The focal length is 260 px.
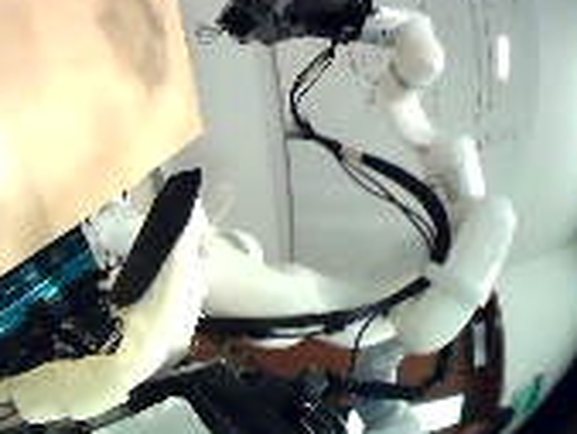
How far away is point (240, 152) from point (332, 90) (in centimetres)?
53.2

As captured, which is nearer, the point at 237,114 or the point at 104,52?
the point at 104,52

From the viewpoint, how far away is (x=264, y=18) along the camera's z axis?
1.003ft

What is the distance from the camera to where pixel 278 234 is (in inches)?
60.58

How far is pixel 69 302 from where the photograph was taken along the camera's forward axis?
424 millimetres

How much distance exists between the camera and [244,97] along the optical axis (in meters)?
1.082

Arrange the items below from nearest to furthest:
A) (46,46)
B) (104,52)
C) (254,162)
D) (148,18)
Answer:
(46,46)
(104,52)
(148,18)
(254,162)

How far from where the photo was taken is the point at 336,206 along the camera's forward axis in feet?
4.455

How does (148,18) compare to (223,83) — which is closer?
(148,18)

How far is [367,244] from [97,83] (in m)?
1.413

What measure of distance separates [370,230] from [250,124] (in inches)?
31.71

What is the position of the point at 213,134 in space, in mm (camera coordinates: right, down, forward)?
(-366, -396, 1231)

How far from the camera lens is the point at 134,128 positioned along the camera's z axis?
0.444 meters

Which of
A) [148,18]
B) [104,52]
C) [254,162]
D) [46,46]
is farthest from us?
[254,162]

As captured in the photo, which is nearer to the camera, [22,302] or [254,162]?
[22,302]

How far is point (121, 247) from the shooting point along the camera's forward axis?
1.475ft

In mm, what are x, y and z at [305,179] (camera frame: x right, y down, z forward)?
(82, -173, 1292)

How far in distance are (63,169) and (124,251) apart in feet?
0.660

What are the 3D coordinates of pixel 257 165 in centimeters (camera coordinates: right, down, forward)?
(-14.7, -24.7, 129.3)

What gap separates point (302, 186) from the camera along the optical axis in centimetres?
132.1

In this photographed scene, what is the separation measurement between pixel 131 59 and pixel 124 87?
2.56 inches

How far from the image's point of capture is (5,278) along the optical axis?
0.284 metres

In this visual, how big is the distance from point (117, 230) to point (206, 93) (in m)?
0.901
